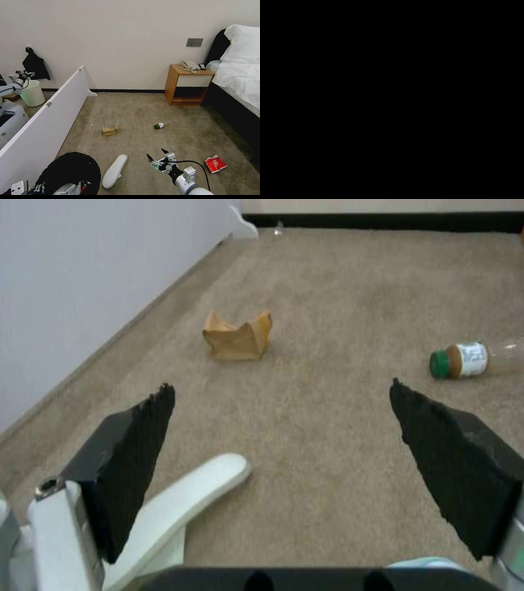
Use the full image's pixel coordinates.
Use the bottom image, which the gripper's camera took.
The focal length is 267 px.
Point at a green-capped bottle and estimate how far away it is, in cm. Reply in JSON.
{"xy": [462, 361], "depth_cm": 51.6}
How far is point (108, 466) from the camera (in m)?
0.076
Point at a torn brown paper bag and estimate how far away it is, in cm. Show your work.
Pixel: (238, 338)
Edges: (203, 337), (269, 335)
Apparent span = sqrt((269 - 203)**2 + (337 - 335)**2) = 66 px
Physical span ~ 16.0 cm
Distance = focal length * physical span / apparent span = 267 * 16.0 / 66 = 64.7 cm
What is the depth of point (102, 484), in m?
0.073
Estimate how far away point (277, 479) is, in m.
0.462
